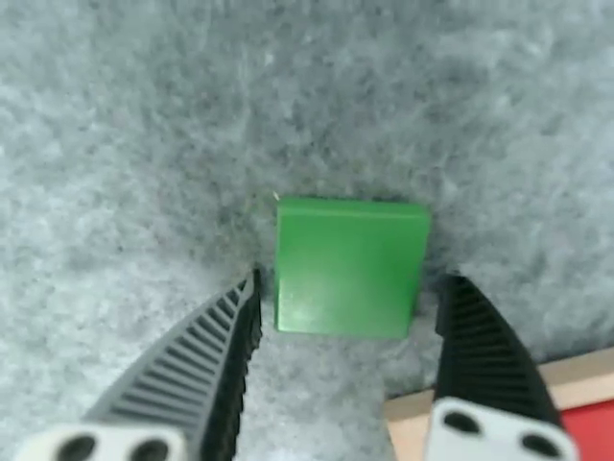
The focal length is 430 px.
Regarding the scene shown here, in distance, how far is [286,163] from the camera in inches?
3.98

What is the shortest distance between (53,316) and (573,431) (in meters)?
0.147

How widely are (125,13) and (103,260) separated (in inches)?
2.30

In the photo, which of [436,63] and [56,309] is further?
[56,309]

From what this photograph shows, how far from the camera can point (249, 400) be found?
5.07 inches

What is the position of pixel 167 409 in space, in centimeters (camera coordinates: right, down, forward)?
(-2.5, 3.2, 7.9)

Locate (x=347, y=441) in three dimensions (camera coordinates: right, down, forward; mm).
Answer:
(13, 65, 136)

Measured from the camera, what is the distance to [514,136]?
0.327 feet

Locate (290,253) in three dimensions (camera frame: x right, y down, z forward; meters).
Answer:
(-0.004, 0.004, 0.106)

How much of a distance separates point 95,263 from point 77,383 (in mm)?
42

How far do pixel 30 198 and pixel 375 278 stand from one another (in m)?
0.087

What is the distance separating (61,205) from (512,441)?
10.7cm

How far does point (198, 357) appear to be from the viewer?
90 mm

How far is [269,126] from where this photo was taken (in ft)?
0.321

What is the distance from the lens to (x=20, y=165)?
103 mm

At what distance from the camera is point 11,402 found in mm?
132

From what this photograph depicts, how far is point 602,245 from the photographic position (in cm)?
11.1

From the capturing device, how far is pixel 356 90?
0.311ft

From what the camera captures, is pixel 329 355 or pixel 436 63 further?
pixel 329 355

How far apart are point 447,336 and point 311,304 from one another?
3.4 cm

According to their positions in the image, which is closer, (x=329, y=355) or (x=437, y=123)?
(x=437, y=123)
